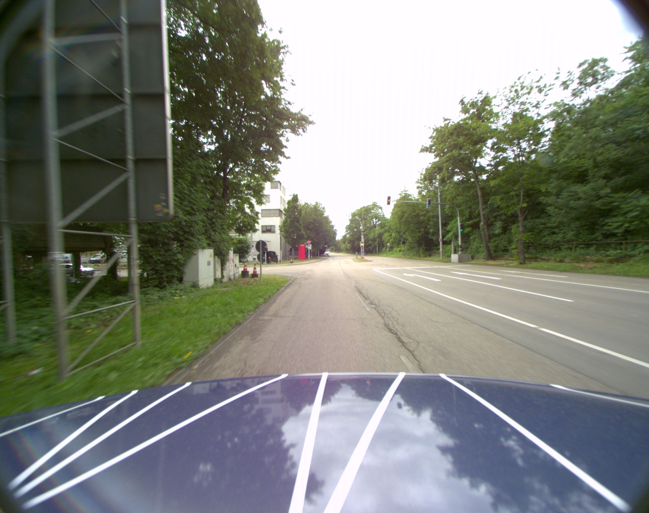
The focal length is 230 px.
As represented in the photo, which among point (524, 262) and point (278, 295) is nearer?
point (278, 295)

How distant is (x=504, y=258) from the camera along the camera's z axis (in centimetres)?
2016

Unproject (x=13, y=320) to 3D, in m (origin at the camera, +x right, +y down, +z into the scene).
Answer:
(-8.31, 1.63, 6.06)

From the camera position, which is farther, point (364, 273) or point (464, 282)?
point (364, 273)

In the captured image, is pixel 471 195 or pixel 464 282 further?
pixel 471 195

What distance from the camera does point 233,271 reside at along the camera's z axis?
45.1ft

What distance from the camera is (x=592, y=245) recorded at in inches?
545

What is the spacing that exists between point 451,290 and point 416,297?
208 cm

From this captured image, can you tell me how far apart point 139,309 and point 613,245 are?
22.6 meters

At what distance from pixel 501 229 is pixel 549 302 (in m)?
16.3

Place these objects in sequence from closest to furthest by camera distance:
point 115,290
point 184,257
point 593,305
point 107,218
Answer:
1. point 107,218
2. point 593,305
3. point 184,257
4. point 115,290

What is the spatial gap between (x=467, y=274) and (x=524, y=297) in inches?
289

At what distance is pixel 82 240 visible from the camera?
12.1 meters

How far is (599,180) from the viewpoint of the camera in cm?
1308

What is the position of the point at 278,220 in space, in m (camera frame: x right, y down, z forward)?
(-11.53, -9.35, 55.31)

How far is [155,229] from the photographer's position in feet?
11.4

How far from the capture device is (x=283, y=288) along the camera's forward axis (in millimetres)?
10990

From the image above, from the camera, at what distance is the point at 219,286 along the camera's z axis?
11.0 m

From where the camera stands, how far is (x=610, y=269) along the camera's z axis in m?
11.7

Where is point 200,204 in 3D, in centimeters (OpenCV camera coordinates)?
(-517, -227, 942)

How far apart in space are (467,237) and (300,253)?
30479mm

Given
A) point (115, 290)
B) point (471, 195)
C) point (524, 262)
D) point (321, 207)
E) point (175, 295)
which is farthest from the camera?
point (321, 207)

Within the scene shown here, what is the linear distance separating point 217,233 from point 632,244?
2144cm
